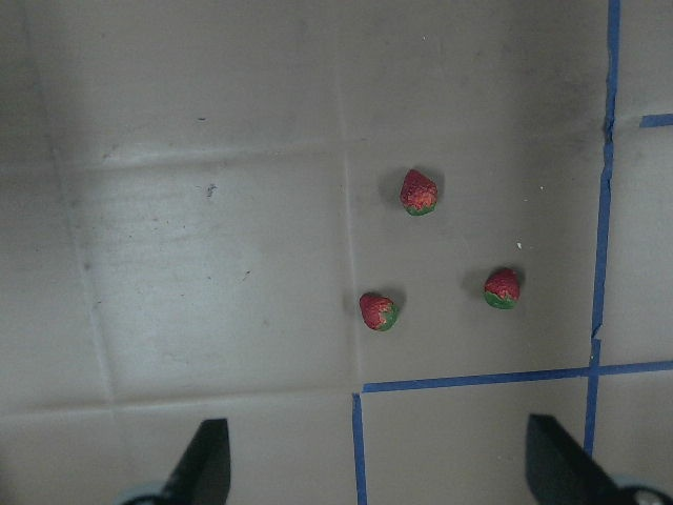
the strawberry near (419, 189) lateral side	right
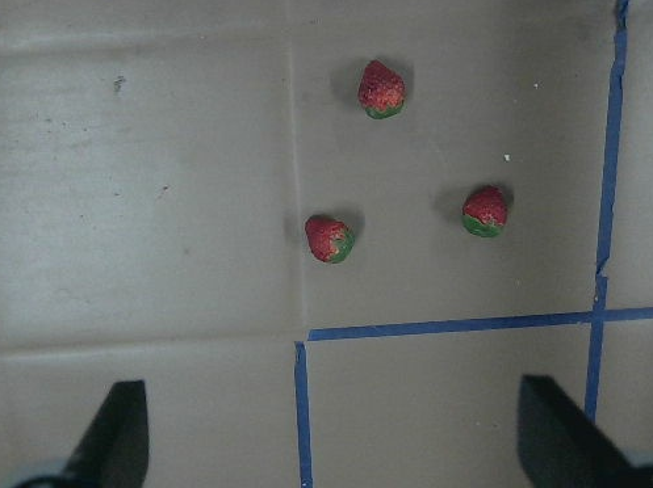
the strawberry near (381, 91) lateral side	right
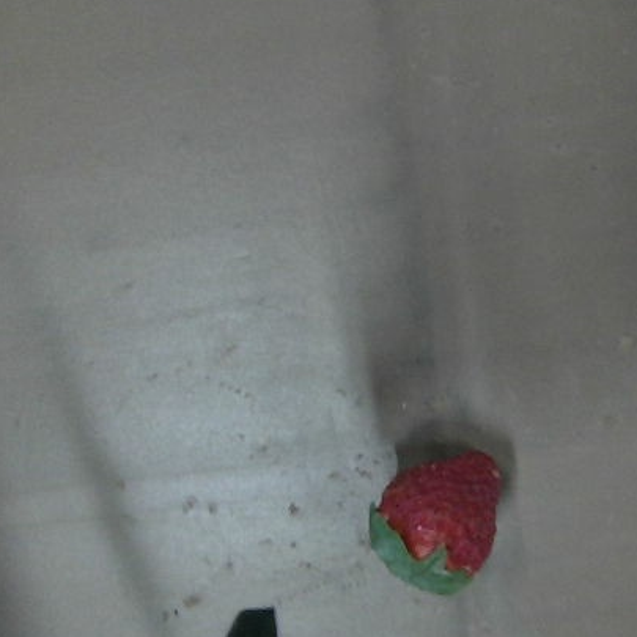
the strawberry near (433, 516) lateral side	left
